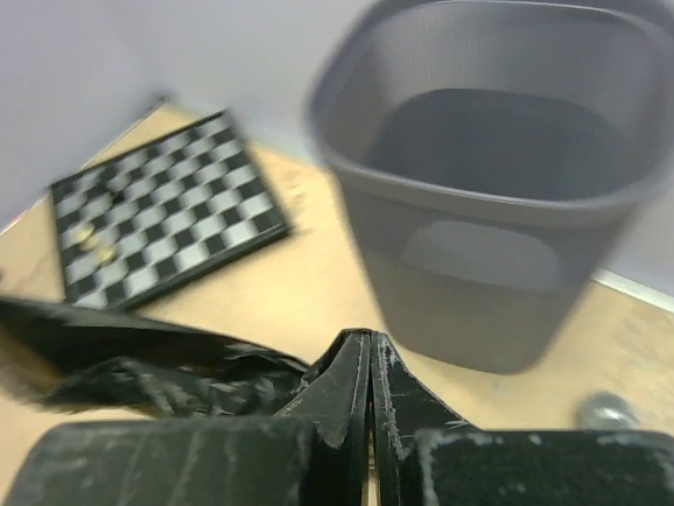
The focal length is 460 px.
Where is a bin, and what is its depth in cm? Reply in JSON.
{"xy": [495, 136], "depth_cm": 49.0}
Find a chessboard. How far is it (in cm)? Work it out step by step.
Pixel: (152, 218)
Edges: (61, 259), (260, 174)
Size in pixels = sqrt((260 - 61)^2 + (259 - 174)^2) = 216 px
Physical size ≈ 30.7 cm
Depth = focal length * physical size / size in pixels = 460 * 30.7 / 216 = 65.4 cm
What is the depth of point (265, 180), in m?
0.68
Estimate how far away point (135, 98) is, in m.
0.87
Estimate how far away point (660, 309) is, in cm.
52.2
